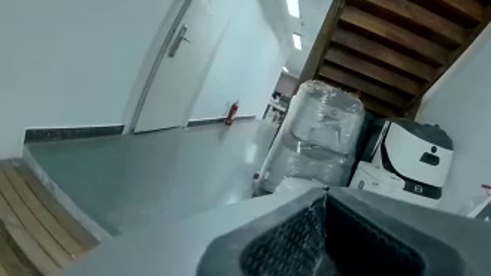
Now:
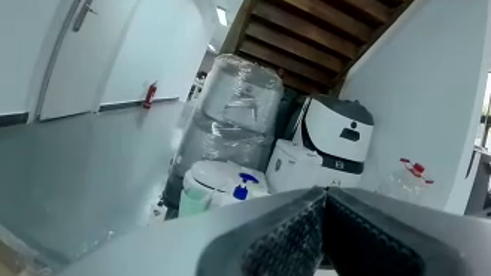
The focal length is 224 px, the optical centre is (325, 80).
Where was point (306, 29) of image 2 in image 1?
[383, 53]
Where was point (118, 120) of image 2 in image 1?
[202, 134]
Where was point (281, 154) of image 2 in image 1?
[364, 176]
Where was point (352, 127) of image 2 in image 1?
[432, 151]
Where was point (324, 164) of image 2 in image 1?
[405, 188]
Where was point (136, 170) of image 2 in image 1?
[221, 182]
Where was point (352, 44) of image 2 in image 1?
[429, 66]
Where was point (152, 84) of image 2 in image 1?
[234, 103]
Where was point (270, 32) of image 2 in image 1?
[348, 56]
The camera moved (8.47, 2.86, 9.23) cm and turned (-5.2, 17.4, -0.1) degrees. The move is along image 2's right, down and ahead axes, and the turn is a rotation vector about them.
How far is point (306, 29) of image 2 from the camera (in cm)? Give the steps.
In image 1: (383, 53)
Lens distortion: small
Corrected for the turn = (383, 53) rotated by (5.2, -17.4, 0.1) degrees = (314, 33)
Parallax in x = 314 − 306 = 8 px, too small to triangulate
Estimated depth ≈ 217.3 cm
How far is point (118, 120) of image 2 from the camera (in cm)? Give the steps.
In image 1: (202, 134)
Lens distortion: too large to triangulate
Estimated depth ≈ 205.4 cm
